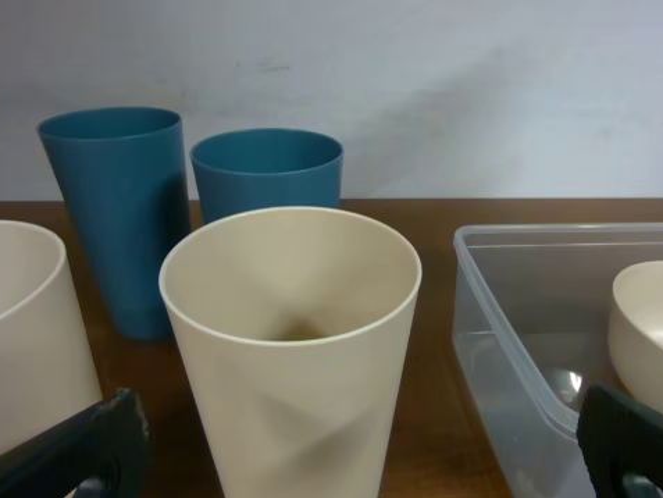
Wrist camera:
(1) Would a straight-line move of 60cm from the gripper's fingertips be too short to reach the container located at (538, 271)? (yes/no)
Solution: No.
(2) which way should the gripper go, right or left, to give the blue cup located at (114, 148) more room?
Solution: Right.
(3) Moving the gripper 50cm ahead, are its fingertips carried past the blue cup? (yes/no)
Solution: Yes.
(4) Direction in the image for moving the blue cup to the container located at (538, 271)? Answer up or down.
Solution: Down.
